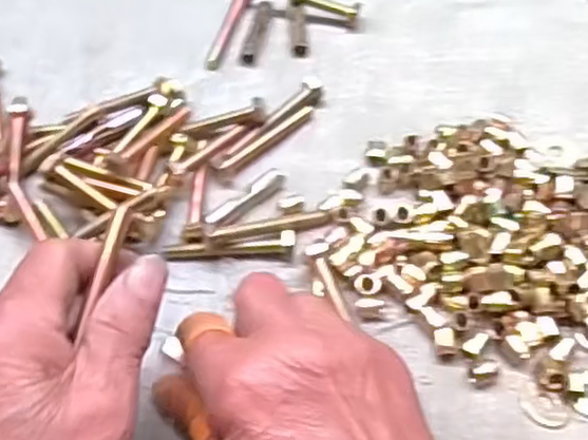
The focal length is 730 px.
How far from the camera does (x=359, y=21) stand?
43.6cm

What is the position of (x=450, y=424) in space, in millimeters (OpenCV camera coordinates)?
(65, 86, 308)

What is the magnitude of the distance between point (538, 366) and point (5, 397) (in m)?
0.222

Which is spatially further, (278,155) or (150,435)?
(278,155)

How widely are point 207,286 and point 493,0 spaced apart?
0.252m

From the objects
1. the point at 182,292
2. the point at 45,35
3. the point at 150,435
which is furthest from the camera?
the point at 45,35

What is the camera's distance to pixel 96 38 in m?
0.449

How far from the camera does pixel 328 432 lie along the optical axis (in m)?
0.247

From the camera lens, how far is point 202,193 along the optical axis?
0.375m

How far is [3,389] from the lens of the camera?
0.731 feet

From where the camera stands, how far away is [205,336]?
0.925 ft

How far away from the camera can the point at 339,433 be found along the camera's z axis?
0.810 ft

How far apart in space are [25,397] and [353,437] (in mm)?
108

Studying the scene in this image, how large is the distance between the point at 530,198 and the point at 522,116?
67 mm

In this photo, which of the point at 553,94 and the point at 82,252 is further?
the point at 553,94

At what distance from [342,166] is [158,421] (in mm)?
162

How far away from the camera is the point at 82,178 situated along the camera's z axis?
36.1cm

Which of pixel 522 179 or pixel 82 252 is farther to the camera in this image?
pixel 522 179

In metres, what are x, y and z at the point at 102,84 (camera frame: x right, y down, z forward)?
(-0.114, -0.081, 0.427)

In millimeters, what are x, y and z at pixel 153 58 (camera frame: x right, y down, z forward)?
(-86, -98, 437)

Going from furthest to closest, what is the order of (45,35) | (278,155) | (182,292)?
(45,35)
(278,155)
(182,292)

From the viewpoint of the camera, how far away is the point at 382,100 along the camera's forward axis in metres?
0.407

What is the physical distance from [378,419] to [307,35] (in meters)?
0.255
